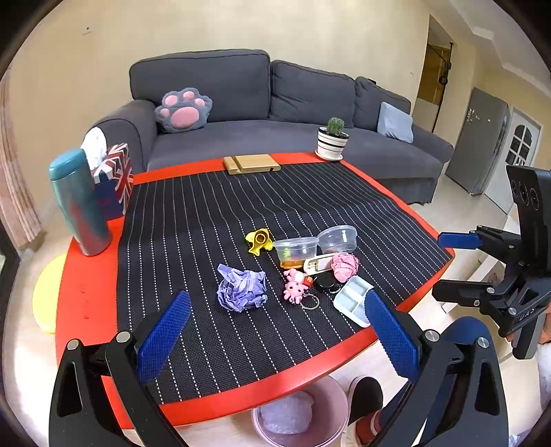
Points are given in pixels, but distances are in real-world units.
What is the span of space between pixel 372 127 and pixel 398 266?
4.854 feet

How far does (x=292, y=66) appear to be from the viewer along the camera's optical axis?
99.5cm

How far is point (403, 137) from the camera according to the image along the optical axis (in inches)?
55.64

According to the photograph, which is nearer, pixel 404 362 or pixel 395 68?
pixel 404 362

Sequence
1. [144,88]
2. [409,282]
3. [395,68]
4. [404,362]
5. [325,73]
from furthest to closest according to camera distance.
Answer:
[395,68] → [325,73] → [144,88] → [409,282] → [404,362]

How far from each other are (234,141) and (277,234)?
588 millimetres

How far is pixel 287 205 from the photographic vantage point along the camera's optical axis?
39.2 centimetres

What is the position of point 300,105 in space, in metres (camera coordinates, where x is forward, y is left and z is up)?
(1.123, -0.141, 0.780)

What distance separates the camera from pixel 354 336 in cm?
21.2

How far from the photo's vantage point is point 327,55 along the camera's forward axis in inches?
46.85

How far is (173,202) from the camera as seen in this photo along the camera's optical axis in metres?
0.363

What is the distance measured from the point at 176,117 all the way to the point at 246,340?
0.974m

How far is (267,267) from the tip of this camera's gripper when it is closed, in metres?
0.151

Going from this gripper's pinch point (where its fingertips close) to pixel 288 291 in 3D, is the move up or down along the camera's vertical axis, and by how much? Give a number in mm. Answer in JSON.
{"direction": "down", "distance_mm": 34}

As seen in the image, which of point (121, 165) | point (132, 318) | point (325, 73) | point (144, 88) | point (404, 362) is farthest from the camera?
point (325, 73)

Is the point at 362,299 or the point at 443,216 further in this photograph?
the point at 443,216

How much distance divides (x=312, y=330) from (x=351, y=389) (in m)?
0.524

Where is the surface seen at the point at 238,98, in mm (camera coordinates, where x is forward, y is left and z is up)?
(981, 216, 738)

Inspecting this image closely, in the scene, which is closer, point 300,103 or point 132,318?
point 132,318

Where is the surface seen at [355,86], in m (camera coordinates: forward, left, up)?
(1.197, -0.563, 1.066)

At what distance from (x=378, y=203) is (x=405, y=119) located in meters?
1.522

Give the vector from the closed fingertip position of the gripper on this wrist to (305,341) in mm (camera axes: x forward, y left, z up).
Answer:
(75, -30, -82)

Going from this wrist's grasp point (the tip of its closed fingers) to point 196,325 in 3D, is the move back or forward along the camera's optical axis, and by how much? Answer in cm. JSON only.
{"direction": "forward", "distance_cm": 7.2}

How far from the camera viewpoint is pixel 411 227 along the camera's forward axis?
39.8cm

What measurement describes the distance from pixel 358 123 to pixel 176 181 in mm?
1427

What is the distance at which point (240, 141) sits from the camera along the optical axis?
76.4 centimetres

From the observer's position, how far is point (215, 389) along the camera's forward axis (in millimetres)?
154
